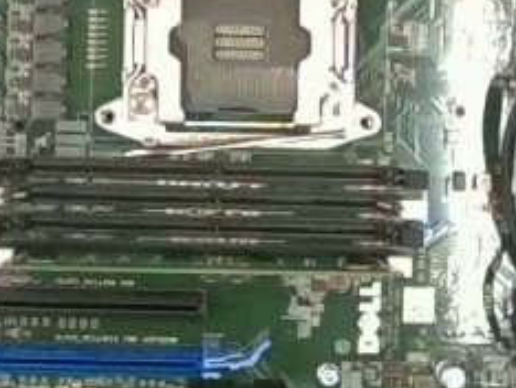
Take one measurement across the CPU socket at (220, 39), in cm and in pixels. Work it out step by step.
Physical size ≈ 8.4 cm
Endpoints: (125, 38), (357, 41)
Apparent size = sqrt((357 - 125)^2 + (41 - 38)^2) = 232 px
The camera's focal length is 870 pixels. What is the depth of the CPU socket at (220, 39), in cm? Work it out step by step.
Distance from the camera = focal length * physical size / apparent size = 870 * 8.4 / 232 = 31.5 cm
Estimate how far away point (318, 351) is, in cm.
32.1
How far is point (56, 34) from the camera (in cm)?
31.8
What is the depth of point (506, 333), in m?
0.321
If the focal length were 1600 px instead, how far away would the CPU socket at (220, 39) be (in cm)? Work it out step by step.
Distance from the camera = focal length * physical size / apparent size = 1600 * 8.4 / 232 = 57.9 cm
